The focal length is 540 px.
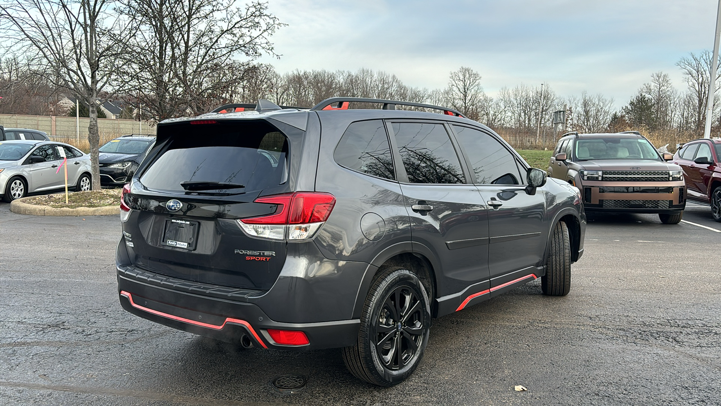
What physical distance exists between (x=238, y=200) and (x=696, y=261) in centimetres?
711

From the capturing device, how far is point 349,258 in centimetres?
309

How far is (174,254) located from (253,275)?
63 centimetres

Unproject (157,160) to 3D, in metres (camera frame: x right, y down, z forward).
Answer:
(-1.40, -0.29, 3.75)

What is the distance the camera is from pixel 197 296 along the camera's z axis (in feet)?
10.3

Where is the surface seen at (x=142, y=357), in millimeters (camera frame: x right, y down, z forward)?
(-1571, 1116, 3906)

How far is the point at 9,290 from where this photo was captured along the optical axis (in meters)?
5.57

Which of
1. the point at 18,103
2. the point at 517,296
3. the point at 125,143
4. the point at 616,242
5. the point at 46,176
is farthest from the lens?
the point at 18,103

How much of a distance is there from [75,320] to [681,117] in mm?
67586

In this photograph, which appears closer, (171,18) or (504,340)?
(504,340)

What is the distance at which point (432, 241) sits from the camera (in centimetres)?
367

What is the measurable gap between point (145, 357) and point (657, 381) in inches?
139

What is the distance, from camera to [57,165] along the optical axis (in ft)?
48.2

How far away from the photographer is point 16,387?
133 inches

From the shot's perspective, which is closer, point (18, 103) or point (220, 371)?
point (220, 371)

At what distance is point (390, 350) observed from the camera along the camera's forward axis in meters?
3.48

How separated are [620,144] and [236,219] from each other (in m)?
11.2

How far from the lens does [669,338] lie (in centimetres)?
445

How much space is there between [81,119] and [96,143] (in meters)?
37.7

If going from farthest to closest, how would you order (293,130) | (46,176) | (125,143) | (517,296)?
(125,143), (46,176), (517,296), (293,130)

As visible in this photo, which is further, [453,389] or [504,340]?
[504,340]

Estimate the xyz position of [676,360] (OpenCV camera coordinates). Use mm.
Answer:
(2317, 1154, 3971)

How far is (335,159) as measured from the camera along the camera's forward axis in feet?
10.6
